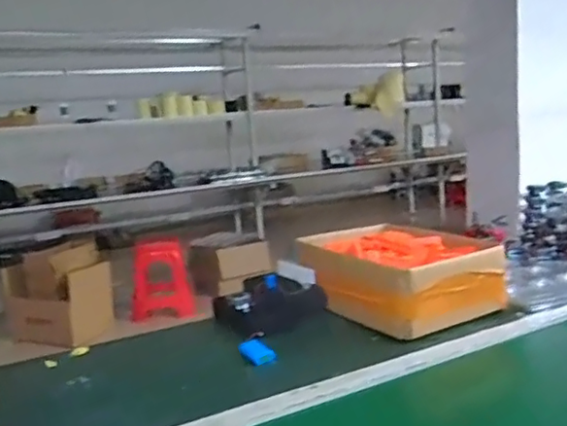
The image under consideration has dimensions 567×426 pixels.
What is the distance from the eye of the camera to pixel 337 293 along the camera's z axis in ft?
3.825

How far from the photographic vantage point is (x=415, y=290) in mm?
1017

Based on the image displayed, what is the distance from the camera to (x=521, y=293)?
120.3 cm

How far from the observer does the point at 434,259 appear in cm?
104.1

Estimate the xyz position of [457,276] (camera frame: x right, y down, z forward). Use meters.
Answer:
(0.304, 0.111, 1.041)

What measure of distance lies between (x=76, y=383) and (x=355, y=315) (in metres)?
0.512

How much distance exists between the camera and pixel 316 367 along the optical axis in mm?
1016

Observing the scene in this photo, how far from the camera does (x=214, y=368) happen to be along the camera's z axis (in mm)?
1026

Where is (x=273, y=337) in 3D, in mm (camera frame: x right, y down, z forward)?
(-19, 236, 1137)

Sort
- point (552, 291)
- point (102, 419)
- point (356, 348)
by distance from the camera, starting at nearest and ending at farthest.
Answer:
point (102, 419), point (356, 348), point (552, 291)

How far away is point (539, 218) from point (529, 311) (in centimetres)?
49.8

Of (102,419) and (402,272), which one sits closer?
(102,419)

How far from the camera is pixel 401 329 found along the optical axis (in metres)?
1.036

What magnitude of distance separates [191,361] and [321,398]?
27.9 centimetres

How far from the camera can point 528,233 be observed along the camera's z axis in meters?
1.586

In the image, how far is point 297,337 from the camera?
44.54 inches

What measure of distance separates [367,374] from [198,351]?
330 millimetres

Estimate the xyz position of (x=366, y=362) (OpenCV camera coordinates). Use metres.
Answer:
(0.137, 0.246, 0.986)

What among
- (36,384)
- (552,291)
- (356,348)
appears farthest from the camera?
(552,291)

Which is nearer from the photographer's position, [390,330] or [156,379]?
[156,379]

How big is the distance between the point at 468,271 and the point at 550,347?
66.4 cm

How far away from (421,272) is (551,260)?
55.2cm
